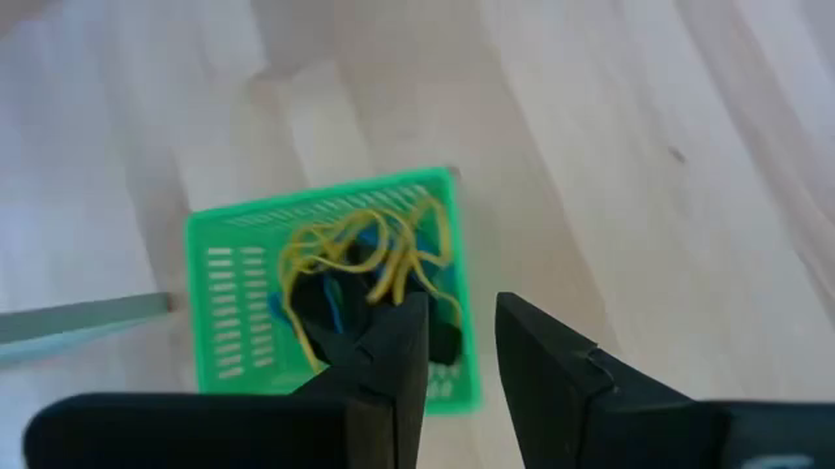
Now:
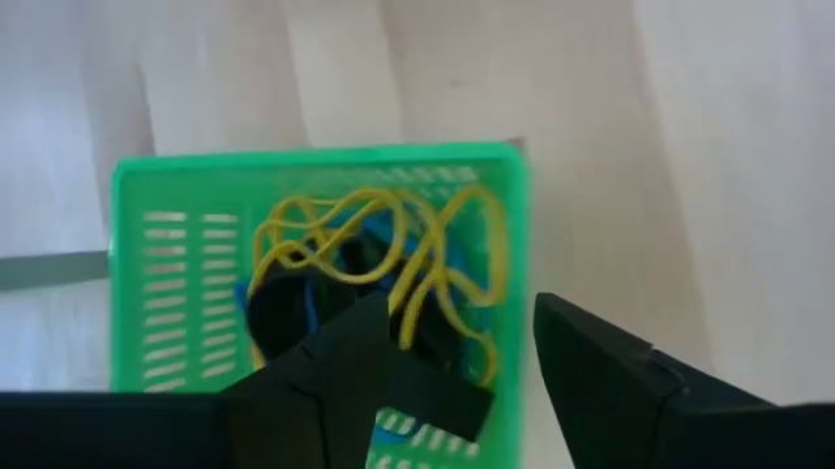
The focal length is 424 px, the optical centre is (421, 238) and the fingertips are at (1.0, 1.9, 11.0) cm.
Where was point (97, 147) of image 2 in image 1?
[139, 218]
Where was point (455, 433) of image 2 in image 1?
[441, 361]
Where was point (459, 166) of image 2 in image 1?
[413, 182]
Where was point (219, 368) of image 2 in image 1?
[265, 360]
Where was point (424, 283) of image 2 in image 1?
[404, 266]
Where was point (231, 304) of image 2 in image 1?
[266, 311]
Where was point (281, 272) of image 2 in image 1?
[306, 278]
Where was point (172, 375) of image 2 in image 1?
[234, 366]
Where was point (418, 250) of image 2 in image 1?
[396, 246]
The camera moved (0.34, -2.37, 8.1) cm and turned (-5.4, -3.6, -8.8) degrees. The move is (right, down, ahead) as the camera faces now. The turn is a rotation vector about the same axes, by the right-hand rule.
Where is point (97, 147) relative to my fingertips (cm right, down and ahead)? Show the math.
Match in image 1: (139, 218)
Lens distortion: small
Without the rotation = (139, 218) rotated by (5.4, 3.6, 8.8) degrees = (182, 139)
Shift in x = 182 - 97 = 85 px
Pixels from centre = 182 - 421 = -239 px
Depth = (focal length · move right - pixels from centre · move ahead) / shift = (424 · 0.34 - (-239) · 8.1) / 85 = (144.16 - (-1935.9)) / 85 = 2080.06 / 85 = 24.5 cm
Right of the camera ≈ -19.0 cm
Down from the camera ≈ -5.3 cm
Offset = (right, down, depth) - fingertips = (-19.0, -5.3, 24.5) - (1.0, 1.9, 11.0) = (-20.0, -7.2, 13.5) cm
Between the fingers? no
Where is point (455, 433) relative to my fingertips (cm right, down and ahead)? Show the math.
Match in image 1: (441, 361)
Lens distortion: small
Without the rotation = (441, 361) rotated by (5.4, 3.6, 8.8) degrees = (451, 323)
Shift in y = 323 - 433 = -110 px
Pixels from centre = 323 - 238 = 85 px
Depth = (focal length · move down - pixels from centre · move ahead) / shift = (424 · (-2.37) - 85 · 8.1) / (-110) = (-1004.88 - 688.5) / (-110) = -1693.38 / (-110) = 15.4 cm
Right of the camera = (x - centre x) · depth / focal length = (455 - 421) · 15.4 / 424 = 1.2 cm
Down from the camera = (y - centre y) · depth / focal length = (433 - 238) · 15.4 / 424 = 7.1 cm
Offset = (right, down, depth) - fingertips = (1.2, 7.1, 15.4) - (1.0, 1.9, 11.0) = (0.2, 5.2, 4.4) cm
Between the fingers? no
